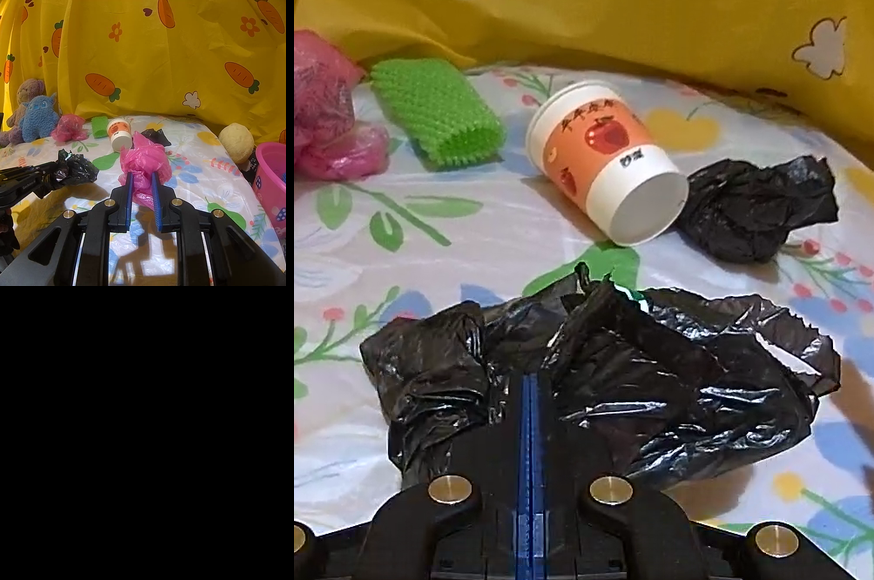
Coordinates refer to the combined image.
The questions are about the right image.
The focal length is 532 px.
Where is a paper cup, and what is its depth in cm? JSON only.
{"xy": [607, 164], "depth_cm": 27.4}
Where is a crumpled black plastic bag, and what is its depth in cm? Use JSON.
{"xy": [668, 390], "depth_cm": 12.9}
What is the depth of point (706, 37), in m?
0.404
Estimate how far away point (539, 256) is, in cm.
28.1
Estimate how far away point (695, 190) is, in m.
0.292
